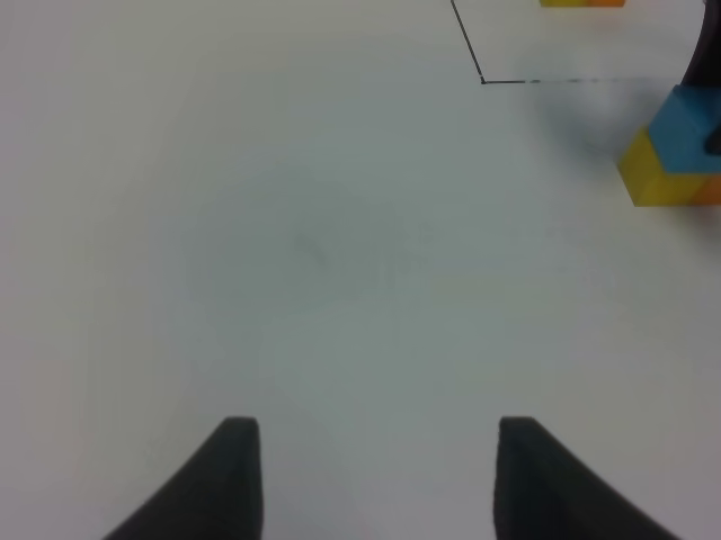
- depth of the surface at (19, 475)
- 12.9 inches
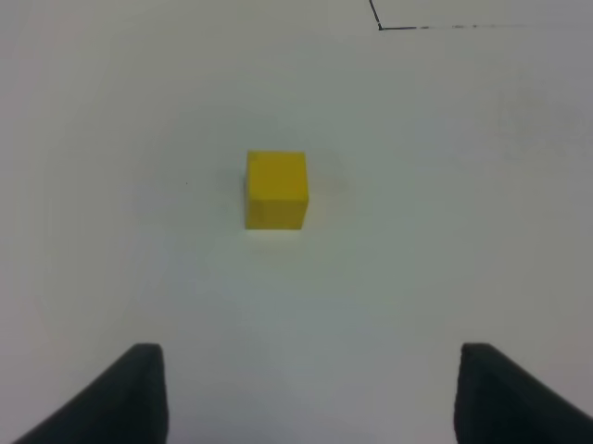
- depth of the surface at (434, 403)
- 13.4 inches
